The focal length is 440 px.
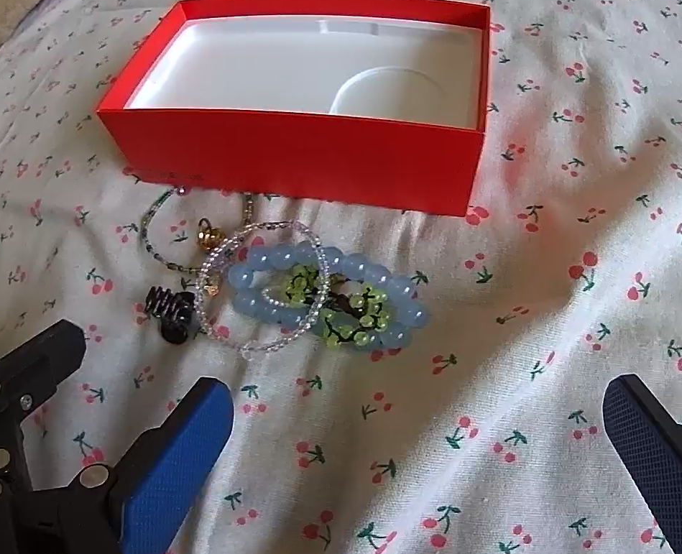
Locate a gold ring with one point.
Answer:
[210,238]

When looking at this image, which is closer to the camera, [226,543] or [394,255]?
[226,543]

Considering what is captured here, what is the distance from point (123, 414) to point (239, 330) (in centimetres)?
7.0

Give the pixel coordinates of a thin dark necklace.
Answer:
(153, 225)

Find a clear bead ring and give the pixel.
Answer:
[268,344]

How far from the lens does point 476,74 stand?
0.179 metres

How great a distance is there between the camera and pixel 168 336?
7.54 inches

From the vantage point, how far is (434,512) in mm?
146

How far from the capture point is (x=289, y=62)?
0.202m

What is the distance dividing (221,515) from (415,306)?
0.389ft

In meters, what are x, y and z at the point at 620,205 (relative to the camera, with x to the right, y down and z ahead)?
(0.123, -0.031, 0.166)

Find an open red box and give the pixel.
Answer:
(303, 161)

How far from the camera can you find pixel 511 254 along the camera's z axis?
18.1 cm

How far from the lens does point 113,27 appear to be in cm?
29.7

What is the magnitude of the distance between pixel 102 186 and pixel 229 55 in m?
0.102

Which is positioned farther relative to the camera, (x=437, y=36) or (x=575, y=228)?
(x=437, y=36)

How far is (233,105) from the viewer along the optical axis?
0.636 ft

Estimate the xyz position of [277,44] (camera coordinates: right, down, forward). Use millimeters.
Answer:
(-38, -120, 208)

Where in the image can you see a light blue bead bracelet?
(274, 309)

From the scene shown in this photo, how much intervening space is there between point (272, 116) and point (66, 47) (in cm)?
31.3

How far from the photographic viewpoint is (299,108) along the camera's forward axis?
0.621ft

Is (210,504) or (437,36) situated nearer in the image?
(210,504)
